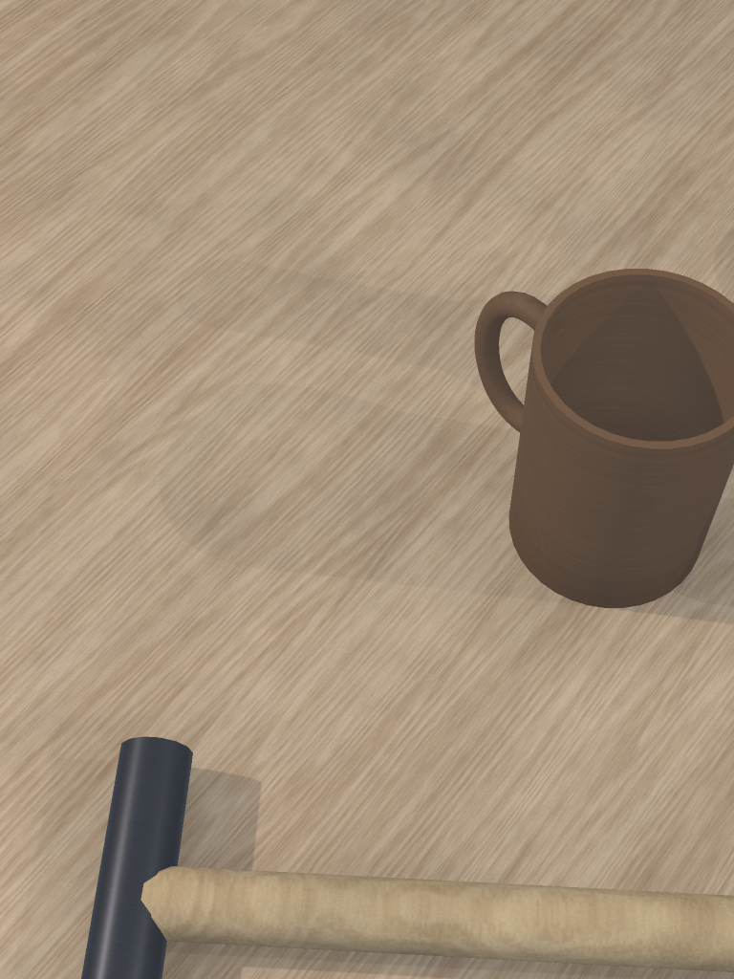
* **less depth (the mug at pixel (631, 384) vs the spot at (340, 889)):** the spot at (340, 889)
* **d(the spot at (572, 397), the spot at (566, 871)):** 0.185 metres
* **direct distance the mug at pixel (631, 384)–the spot at (340, 889):** 0.228 metres
* **closer one (the spot at (572, 397), the spot at (418, 945)):** the spot at (418, 945)
